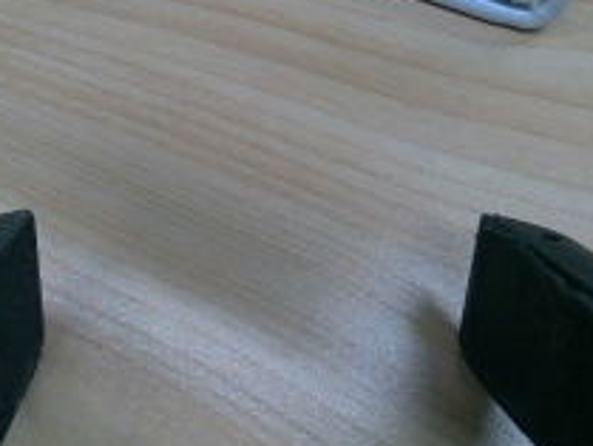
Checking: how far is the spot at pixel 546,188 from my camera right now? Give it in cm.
12.8 centimeters
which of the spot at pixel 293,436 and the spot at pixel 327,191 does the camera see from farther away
the spot at pixel 327,191
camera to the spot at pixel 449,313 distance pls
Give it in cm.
11.2 centimeters
